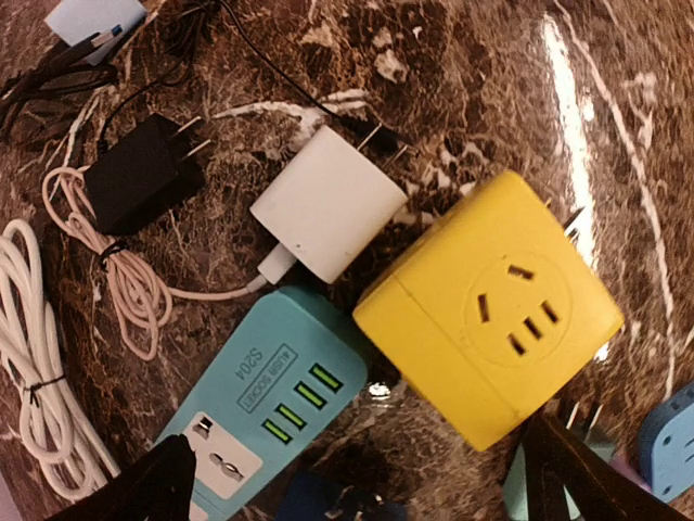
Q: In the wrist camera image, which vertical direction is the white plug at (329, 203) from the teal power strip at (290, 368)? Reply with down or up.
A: up
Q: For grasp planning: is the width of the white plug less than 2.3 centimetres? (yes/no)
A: No
